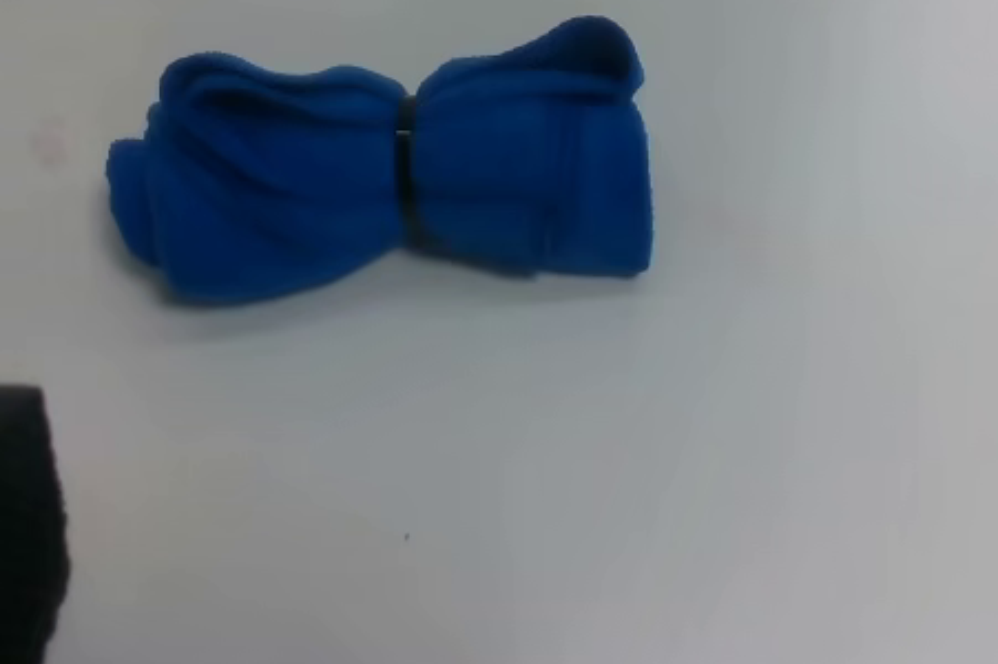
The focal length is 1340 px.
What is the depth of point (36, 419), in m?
0.115
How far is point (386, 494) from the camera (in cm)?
38.7
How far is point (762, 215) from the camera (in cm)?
44.7
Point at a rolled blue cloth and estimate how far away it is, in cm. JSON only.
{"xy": [394, 182], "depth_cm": 39.9}
